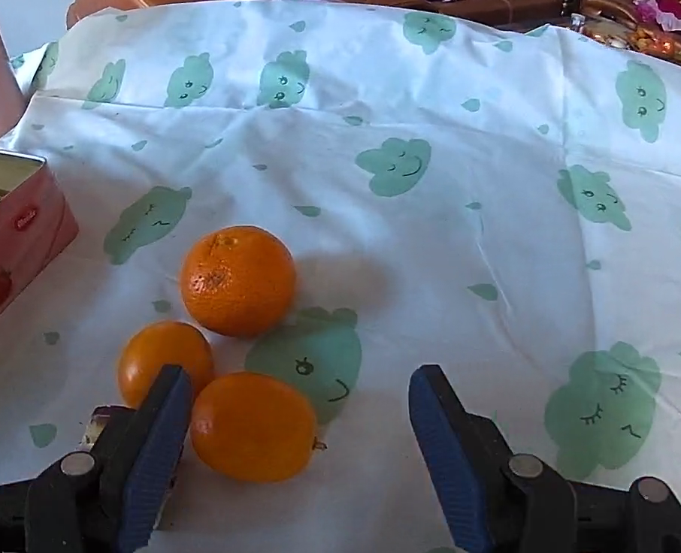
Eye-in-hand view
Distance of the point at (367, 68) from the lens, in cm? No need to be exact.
33 cm

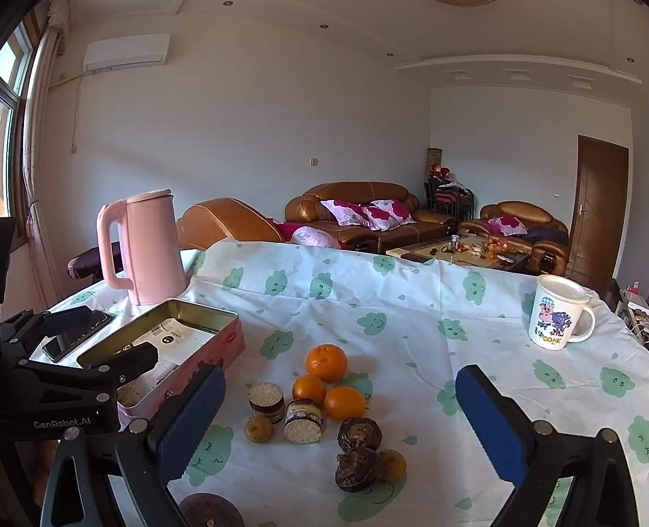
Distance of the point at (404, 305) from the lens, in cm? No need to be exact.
47 cm

